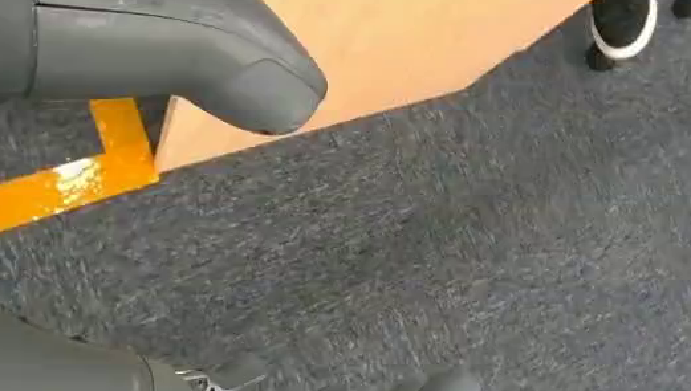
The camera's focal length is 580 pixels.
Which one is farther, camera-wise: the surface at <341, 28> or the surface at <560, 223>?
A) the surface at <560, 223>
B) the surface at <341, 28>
A) the surface at <560, 223>
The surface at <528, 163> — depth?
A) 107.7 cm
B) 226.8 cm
A) 107.7 cm
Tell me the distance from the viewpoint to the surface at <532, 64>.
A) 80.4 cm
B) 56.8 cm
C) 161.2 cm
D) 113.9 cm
D) 113.9 cm
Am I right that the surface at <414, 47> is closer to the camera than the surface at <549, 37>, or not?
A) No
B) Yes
B) Yes
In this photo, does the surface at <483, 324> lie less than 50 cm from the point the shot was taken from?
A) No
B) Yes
A) No
